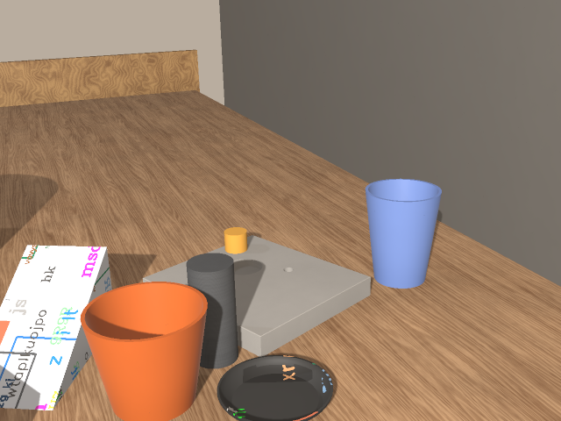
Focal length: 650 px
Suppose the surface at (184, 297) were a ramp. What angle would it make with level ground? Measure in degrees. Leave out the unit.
79
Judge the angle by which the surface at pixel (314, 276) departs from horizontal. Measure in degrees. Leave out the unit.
0
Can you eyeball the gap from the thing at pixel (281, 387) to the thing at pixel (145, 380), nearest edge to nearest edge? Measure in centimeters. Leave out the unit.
1.6
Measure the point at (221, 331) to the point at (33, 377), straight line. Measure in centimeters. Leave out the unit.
15.0
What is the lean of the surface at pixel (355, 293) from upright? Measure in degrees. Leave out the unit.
0
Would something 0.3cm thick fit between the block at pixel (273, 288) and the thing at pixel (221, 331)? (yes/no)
yes
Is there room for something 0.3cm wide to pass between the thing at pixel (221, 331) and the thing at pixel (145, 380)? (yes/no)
yes
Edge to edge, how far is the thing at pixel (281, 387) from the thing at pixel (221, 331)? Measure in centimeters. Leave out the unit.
2.0
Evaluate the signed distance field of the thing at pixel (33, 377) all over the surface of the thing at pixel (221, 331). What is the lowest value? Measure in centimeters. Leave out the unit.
8.9
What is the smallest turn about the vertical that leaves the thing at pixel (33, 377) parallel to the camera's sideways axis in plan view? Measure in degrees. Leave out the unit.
84
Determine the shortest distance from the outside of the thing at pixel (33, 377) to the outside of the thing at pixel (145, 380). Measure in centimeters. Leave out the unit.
3.7
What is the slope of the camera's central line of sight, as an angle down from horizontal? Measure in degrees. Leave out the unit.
20
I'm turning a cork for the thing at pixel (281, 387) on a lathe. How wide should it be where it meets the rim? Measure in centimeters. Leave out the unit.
8.4
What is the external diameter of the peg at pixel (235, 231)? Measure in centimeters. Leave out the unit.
2.5
